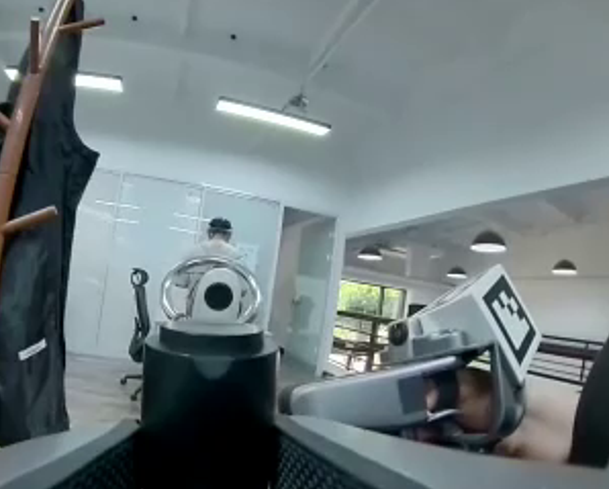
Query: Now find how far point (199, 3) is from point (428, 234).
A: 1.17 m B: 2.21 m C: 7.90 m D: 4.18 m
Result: D: 4.18 m
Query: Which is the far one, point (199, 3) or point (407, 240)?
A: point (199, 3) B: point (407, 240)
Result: B: point (407, 240)
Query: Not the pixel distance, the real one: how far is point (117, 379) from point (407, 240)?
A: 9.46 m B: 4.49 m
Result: B: 4.49 m
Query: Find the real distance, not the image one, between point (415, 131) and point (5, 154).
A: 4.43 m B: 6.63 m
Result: A: 4.43 m
